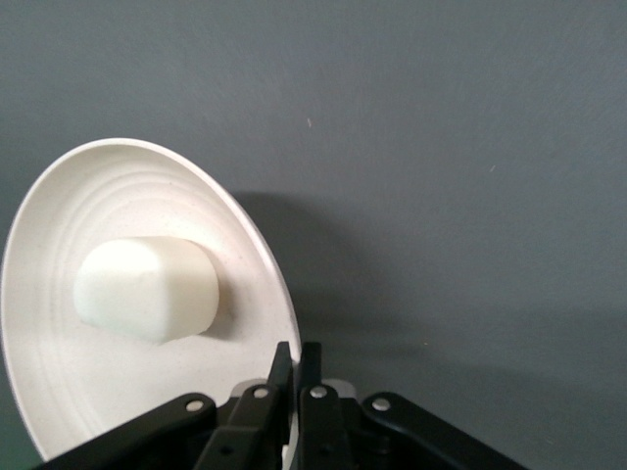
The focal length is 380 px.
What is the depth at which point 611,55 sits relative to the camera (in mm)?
192

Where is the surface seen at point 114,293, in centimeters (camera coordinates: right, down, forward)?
(-8.2, 2.3, 15.4)

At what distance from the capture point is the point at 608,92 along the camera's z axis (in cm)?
19.4

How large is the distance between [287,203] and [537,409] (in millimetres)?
191

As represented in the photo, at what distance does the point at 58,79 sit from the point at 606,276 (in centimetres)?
37.2

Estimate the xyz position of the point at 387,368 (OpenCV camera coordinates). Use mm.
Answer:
(44, 82, 235)

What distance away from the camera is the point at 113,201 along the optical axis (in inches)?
7.60

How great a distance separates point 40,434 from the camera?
20.5 centimetres

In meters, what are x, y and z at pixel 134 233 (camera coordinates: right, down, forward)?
(-0.094, -0.002, 0.197)

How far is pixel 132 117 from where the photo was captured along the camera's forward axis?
258mm

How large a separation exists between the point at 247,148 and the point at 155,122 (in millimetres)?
69

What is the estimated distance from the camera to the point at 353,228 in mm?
231

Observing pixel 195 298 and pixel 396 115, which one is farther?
pixel 396 115

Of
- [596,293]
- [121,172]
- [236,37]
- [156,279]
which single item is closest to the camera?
[156,279]

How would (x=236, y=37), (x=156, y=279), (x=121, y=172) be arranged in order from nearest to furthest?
(x=156, y=279) → (x=121, y=172) → (x=236, y=37)

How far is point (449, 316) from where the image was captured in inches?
8.81

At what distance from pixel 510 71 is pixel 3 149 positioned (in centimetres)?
35.3

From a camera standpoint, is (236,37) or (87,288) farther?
(236,37)

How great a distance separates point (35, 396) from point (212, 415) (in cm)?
16.3

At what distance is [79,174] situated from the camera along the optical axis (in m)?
0.185

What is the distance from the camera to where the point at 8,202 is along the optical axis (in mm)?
289

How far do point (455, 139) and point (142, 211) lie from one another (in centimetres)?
17.3

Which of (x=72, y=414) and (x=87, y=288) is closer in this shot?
(x=87, y=288)
